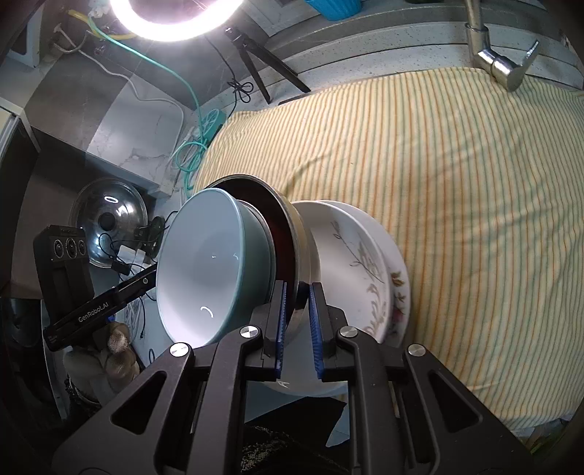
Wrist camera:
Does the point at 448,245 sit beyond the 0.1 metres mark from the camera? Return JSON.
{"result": true}
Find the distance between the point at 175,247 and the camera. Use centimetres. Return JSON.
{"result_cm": 16.9}
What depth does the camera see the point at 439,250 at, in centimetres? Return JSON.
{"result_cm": 17.7}
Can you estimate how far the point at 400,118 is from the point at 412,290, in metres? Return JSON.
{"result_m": 0.200}
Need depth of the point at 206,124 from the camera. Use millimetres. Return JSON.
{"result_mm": 577}
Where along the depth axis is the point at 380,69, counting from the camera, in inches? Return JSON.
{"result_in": 12.3}
